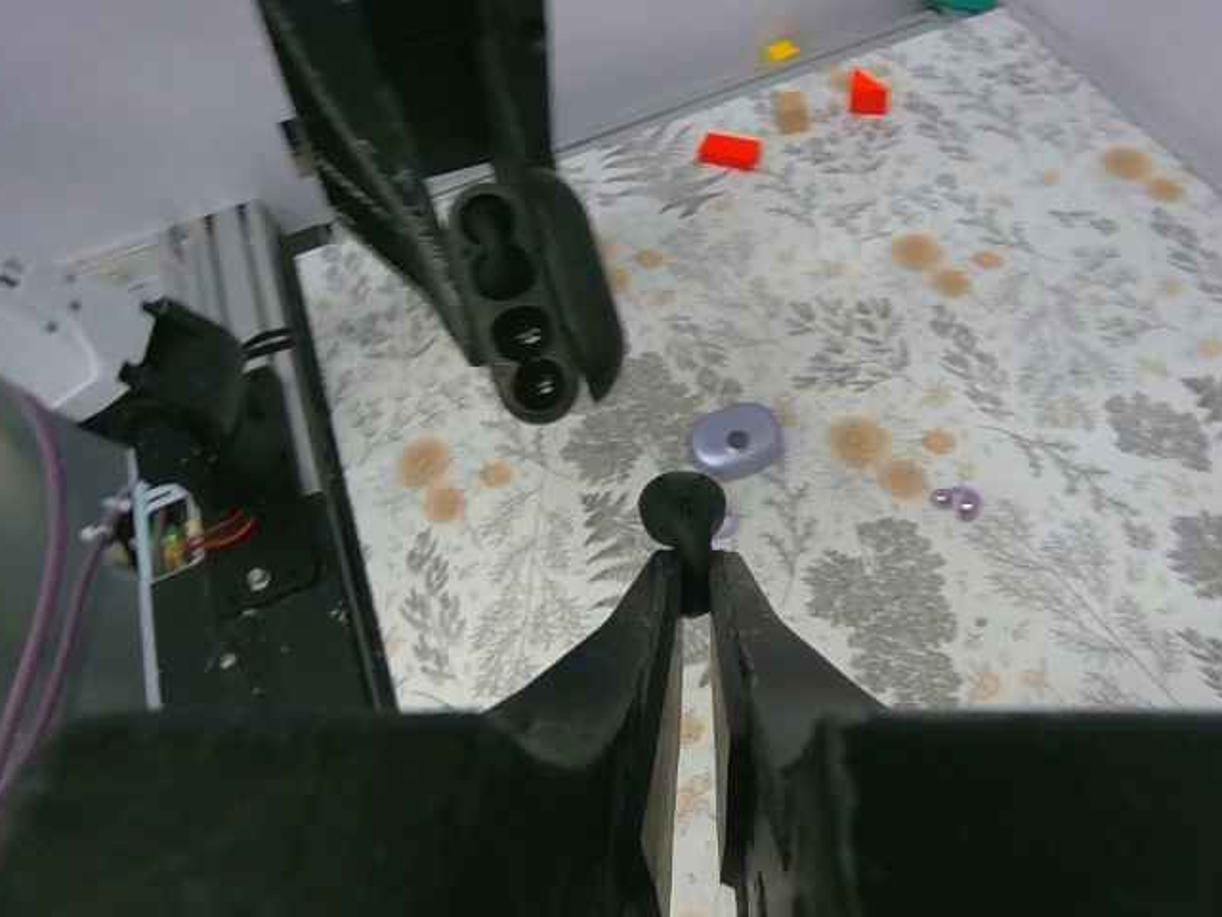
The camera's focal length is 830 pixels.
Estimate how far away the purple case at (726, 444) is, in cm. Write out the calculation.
Actual size ~ 6.3 cm
Edges: (689, 457), (780, 427)
Apparent size = sqrt((780 - 689)**2 + (457 - 427)**2) = 96 px
Distance from the camera = focal length * actual size / apparent size = 830 * 6.3 / 96 = 54.5 cm
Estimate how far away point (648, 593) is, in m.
0.118
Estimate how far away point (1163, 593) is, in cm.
49.1
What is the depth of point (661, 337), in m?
0.624
